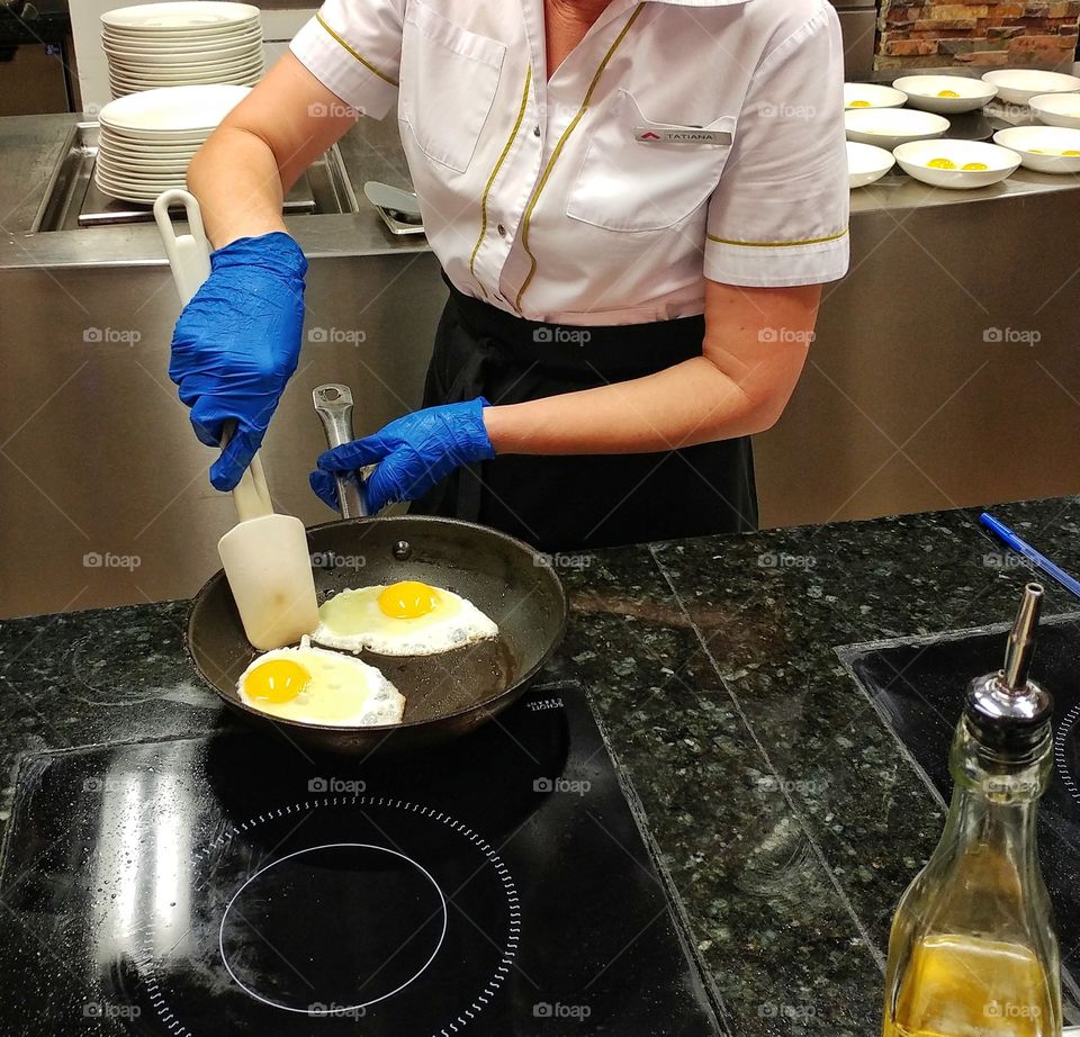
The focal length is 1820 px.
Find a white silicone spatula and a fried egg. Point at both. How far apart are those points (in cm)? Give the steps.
White silicone spatula: at (259, 528), depth ~ 122.7 cm
Fried egg: at (402, 620), depth ~ 127.7 cm
Difference in the image plane ~ 11.3 cm
Depth difference = 127.7 - 122.7 = 5.0 cm
Straight-line distance = sqrt(difference in the image plane**2 + depth difference**2) = sqrt(11.3**2 + 5.0**2) = 12.4 cm
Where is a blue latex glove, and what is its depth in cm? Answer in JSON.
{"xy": [241, 345], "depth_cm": 128.3}
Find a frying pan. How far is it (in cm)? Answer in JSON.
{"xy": [416, 677], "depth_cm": 124.4}
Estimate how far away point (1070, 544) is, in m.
1.402
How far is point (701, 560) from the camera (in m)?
1.383
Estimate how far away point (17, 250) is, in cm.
182.4
